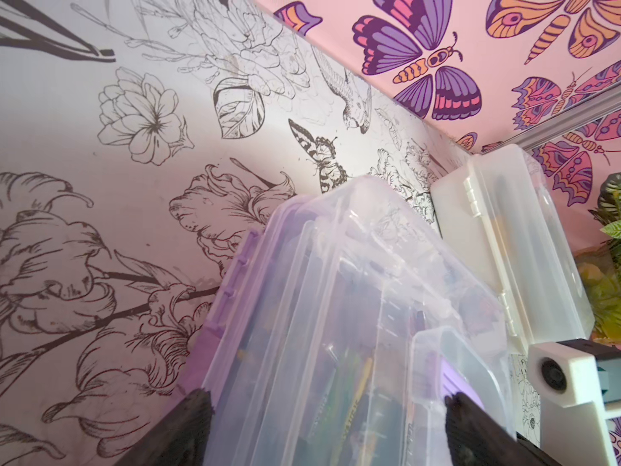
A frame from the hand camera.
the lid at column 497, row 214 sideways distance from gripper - 226 mm right
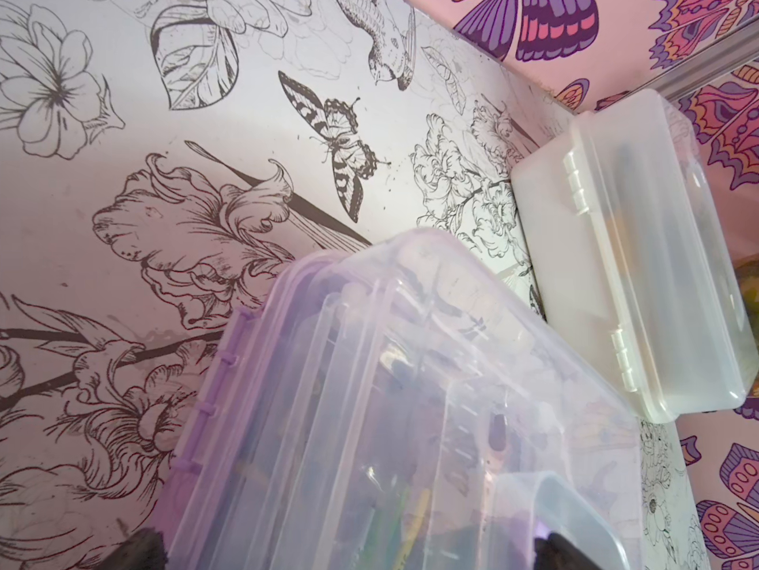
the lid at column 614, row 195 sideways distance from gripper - 226 mm right
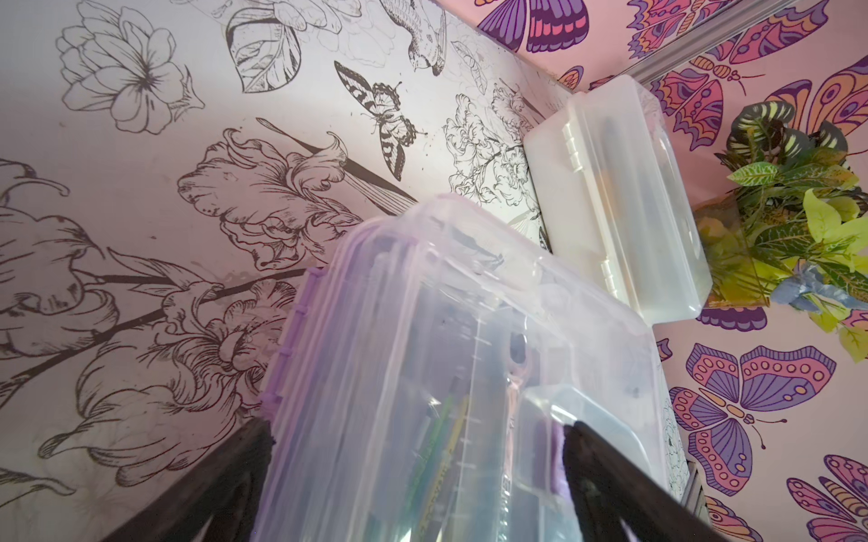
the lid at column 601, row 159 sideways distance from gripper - 205 mm right
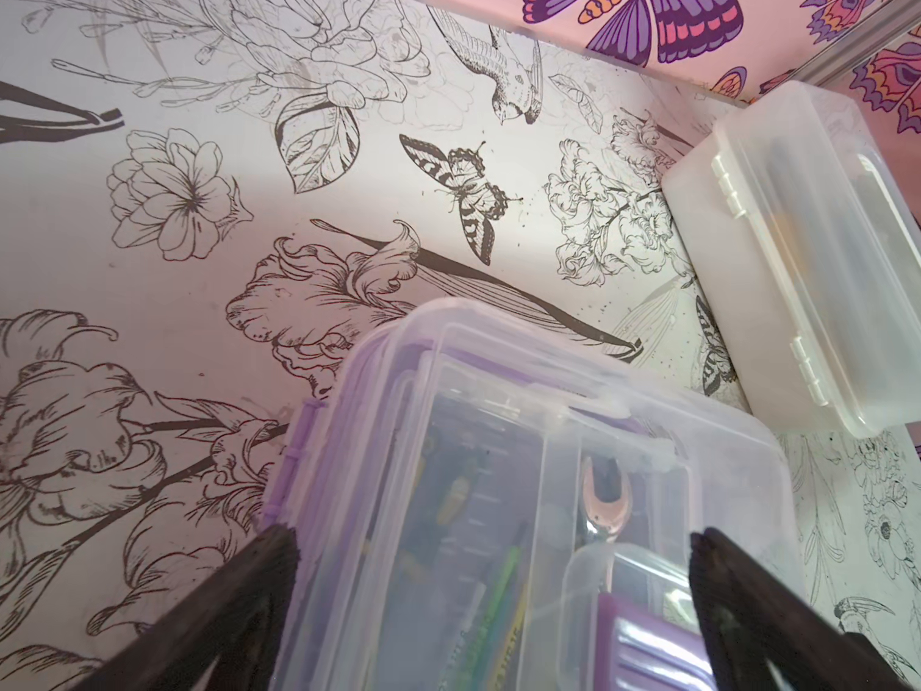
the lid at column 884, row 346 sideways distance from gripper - 278 mm right
